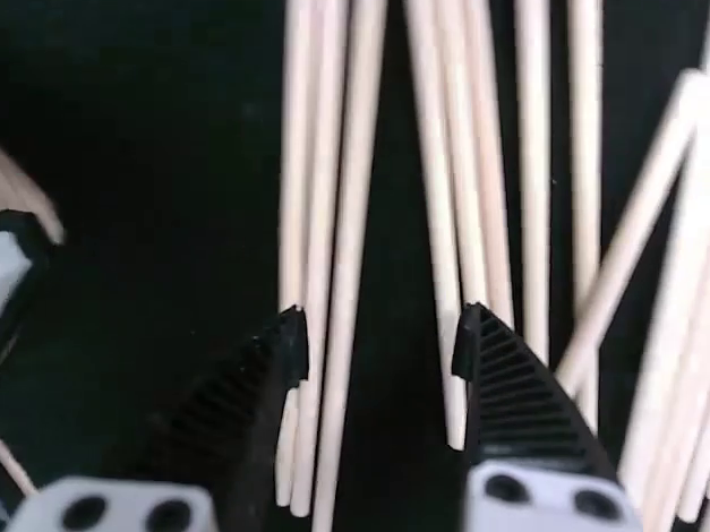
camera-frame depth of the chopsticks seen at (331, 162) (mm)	127
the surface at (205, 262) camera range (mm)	135
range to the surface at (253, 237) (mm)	132
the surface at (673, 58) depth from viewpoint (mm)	119
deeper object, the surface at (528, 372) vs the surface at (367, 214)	surface at (367, 214)
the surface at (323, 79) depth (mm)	121
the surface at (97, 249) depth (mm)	134
